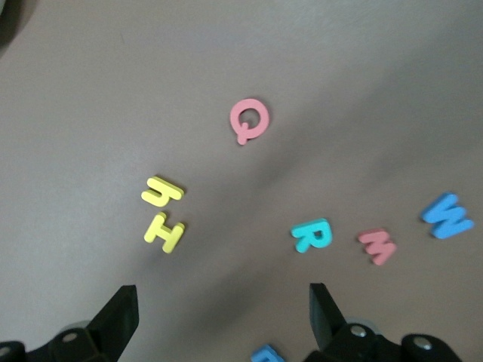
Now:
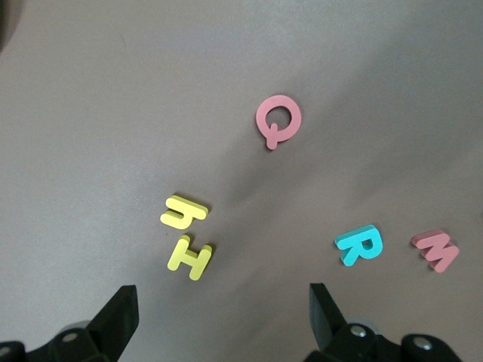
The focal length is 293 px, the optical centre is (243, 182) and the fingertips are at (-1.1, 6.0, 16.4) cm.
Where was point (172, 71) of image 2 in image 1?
[162, 68]
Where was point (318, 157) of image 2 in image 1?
[282, 155]
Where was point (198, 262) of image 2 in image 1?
[172, 237]
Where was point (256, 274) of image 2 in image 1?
[221, 253]
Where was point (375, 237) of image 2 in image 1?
[326, 229]
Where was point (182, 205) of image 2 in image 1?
[161, 185]
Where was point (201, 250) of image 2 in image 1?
[174, 227]
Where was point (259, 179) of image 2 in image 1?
[230, 170]
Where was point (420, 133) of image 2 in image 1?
[371, 144]
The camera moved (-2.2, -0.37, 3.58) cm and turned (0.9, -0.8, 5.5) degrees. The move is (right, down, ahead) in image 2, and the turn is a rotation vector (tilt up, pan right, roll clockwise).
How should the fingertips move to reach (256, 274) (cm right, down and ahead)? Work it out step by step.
In image 1: (221, 253)
Lens distortion: small
Corrected for the turn = (221, 253) rotated by (-0.9, 0.8, -5.5) degrees = (232, 259)
Disparity in x = 232 − 256 = -24 px
Pixels from centre = 232 − 243 = -11 px
Depth = (focal length × move right − pixels from centre × move ahead) / disparity = (293 × (-2.2) − (-11) × 3.58) / (-24) = (-644.6 − (-39.38)) / (-24) = -605.22 / (-24) = 25.2 cm
Right of the camera = (x − centre x) × depth / focal length = (256 − 243) × 25.2 / 293 = 1.1 cm
Down from the camera = (y − centre y) × depth / focal length = (274 − 182) × 25.2 / 293 = 7.9 cm
From the fingertips = (right, down, depth) − fingertips = (1.1, 7.9, 25.2) − (-1.1, 6.0, 16.4) = (2.2, 1.9, 8.8) cm
Between the fingers? no
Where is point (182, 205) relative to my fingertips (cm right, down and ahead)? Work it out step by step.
In image 1: (161, 185)
Lens distortion: small
Corrected for the turn = (161, 185) rotated by (-0.9, 0.8, -5.5) degrees = (166, 197)
Disparity in x = 166 − 182 = -16 px
Pixels from centre = 166 − 243 = -77 px
Depth = (focal length × move right − pixels from centre × move ahead) / disparity = (293 × (-2.2) − (-77) × 3.58) / (-16) = (-644.6 − (-275.66)) / (-16) = -368.94 / (-16) = 23.1 cm
Right of the camera = (x − centre x) × depth / focal length = (182 − 243) × 23.1 / 293 = -4.8 cm
Down from the camera = (y − centre y) × depth / focal length = (205 − 182) × 23.1 / 293 = 1.8 cm
From the fingertips = (right, down, depth) − fingertips = (-4.8, 1.8, 23.1) − (-1.1, 6.0, 16.4) = (-3.7, -4.2, 6.7) cm
Between the fingers? no
